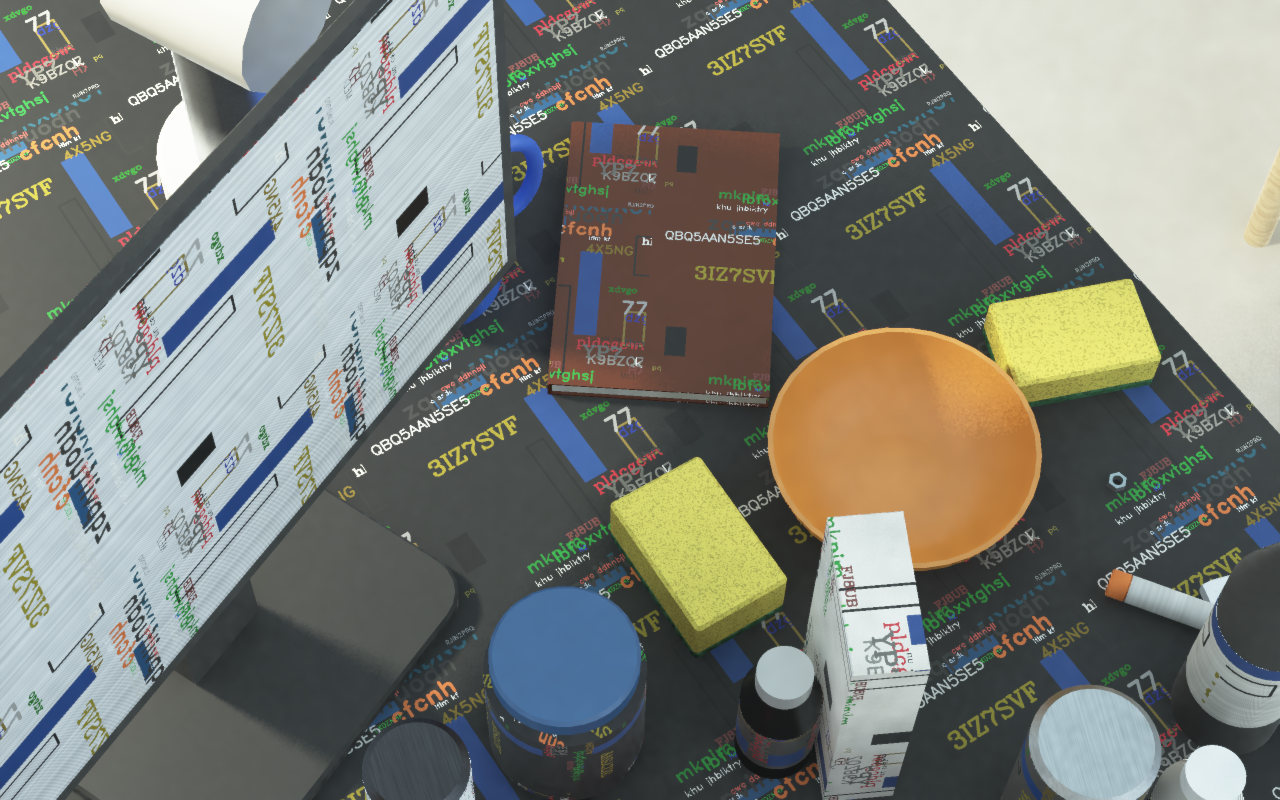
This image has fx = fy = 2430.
(1) Give me the range from the camera to the bottle at <778, 713>. [meters] Roughly is fine.
Solution: 1.3
(2) If I drew a straight line from the jar at <565, 693> to the bowl at <907, 441>, how long would it be? [meters] Roughly is fine.
Solution: 0.3
(3) So how far away from us is the bowl at <907, 441> in this picture? [meters] Roughly is fine.
Solution: 1.4
(4) which is deeper the spot at <934, 221> or the jar at <565, 693>
Solution: spot at <934, 221>
(5) How far does the sponge at <697, 557> lie from the point of view of this shot? [meters] Roughly is fine.
Solution: 1.3
(6) distance camera the spot at <831, 554>
[meters] Roughly is fine.
Solution: 1.2
(7) How far does the spot at <775, 194> lie from the point of view of this shot? [meters] Roughly is fine.
Solution: 1.5
(8) Looking at this photo, what's the depth of the spot at <746, 723>? [meters] Roughly is fine.
Solution: 1.3
